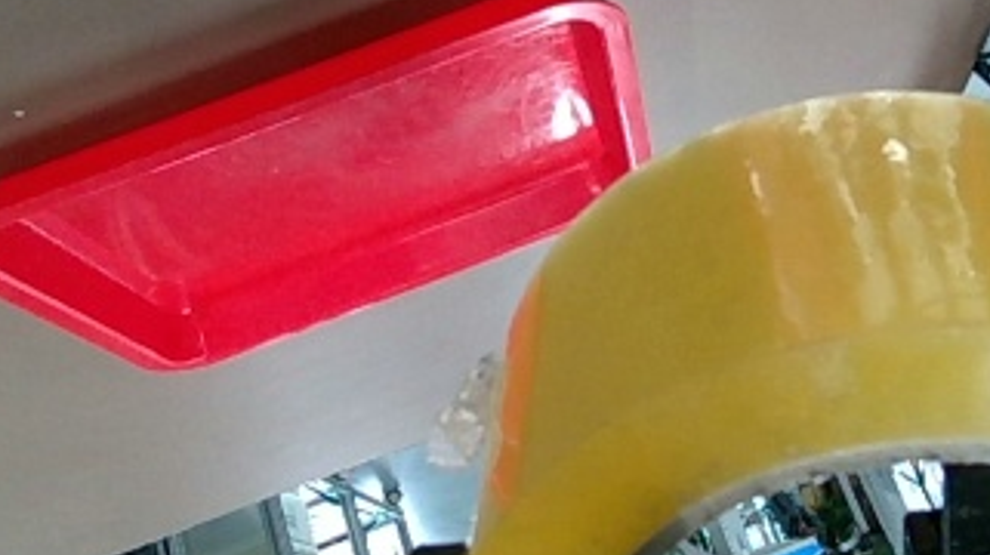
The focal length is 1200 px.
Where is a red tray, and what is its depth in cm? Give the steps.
Location: (405, 161)
Endpoints: (18, 304), (634, 76)
Span in pixels = √((634 - 18)² + (304 - 76)²) = 657 px
True span ≈ 33.8 cm
Distance = focal length × true span / span in pixels = 1200 × 33.8 / 657 = 61.7 cm
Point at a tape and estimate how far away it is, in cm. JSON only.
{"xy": [858, 279], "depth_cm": 11.3}
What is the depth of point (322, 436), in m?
1.12
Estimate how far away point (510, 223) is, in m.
0.76
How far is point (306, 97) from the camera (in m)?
0.55
